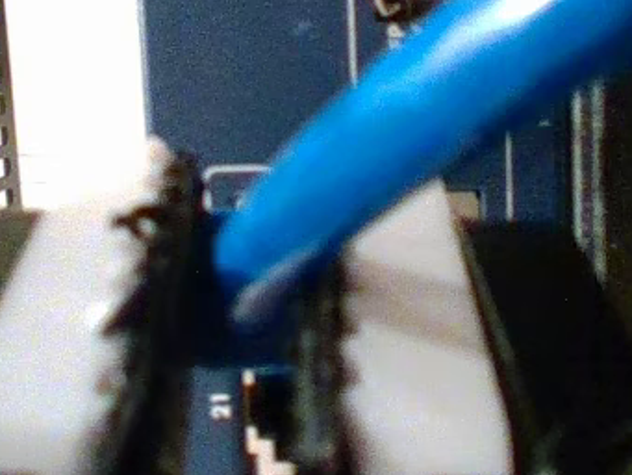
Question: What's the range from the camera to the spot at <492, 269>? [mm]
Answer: Roughly 85 millimetres.

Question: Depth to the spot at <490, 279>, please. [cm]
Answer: The spot at <490, 279> sits about 8.4 centimetres away.

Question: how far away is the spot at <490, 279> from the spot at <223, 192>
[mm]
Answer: They're about 49 millimetres apart.

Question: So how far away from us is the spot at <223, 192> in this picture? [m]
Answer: 0.126 metres from the camera.

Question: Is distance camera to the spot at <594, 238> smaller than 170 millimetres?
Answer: yes

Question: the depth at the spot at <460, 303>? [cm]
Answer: It's 8.1 centimetres away.

